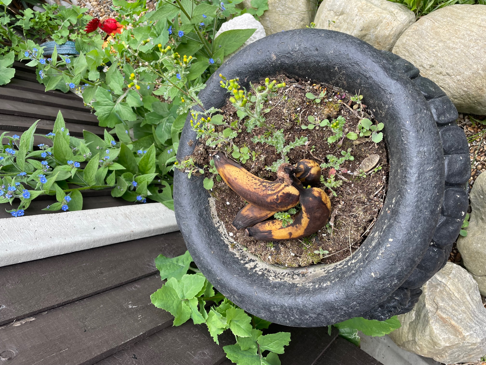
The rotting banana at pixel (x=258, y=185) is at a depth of 669 mm.
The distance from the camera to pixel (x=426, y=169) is 562 mm.
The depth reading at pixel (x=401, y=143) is 583 mm.
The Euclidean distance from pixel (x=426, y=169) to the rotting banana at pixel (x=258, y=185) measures 269 mm.
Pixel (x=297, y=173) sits 659 mm from the camera.
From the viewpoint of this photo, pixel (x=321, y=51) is 637 mm away.
